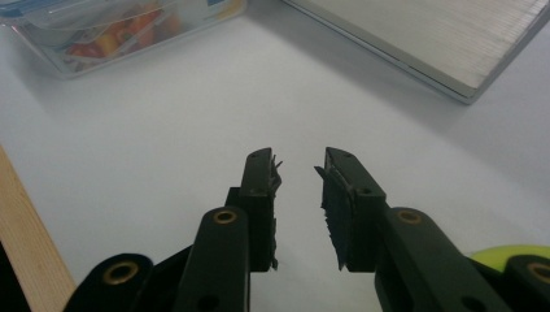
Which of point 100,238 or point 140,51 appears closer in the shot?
point 100,238

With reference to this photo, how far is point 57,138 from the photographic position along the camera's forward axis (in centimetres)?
21.0

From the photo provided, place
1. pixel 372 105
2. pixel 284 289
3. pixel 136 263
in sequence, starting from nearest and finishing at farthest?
pixel 136 263 < pixel 284 289 < pixel 372 105

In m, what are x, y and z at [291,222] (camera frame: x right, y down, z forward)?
(0.011, 0.041, 0.173)

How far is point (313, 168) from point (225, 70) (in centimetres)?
11.6

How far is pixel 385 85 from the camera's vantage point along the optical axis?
22.7 cm

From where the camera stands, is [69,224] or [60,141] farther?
[60,141]

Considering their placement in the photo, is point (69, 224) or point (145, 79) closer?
point (69, 224)

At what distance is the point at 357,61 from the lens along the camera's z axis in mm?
241

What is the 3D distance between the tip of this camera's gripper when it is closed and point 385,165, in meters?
0.103

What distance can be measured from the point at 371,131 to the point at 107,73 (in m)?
0.224

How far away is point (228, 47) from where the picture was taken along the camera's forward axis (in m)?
0.253

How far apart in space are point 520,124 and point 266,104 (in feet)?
0.619

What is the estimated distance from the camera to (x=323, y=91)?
8.85 inches

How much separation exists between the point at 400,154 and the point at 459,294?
0.160 m

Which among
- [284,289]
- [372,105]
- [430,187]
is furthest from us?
[372,105]

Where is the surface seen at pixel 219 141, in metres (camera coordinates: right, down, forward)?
(-0.039, -0.011, 0.204)

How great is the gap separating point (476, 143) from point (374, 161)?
0.250ft

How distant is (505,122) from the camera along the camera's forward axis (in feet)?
0.676

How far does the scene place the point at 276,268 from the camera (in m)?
0.160

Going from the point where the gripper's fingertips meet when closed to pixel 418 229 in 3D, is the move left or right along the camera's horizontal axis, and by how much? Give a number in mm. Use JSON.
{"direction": "right", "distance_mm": 25}

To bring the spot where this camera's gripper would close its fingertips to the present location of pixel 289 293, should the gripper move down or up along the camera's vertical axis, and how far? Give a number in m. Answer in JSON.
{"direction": "down", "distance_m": 0.066}

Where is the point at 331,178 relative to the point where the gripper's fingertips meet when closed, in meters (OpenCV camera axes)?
(0.010, -0.001, -0.018)

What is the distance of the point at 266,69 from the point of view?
9.37 inches

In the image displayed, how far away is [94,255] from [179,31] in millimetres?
194

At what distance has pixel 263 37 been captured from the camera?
0.258 metres

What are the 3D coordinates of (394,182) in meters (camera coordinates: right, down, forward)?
(0.080, 0.017, 0.184)
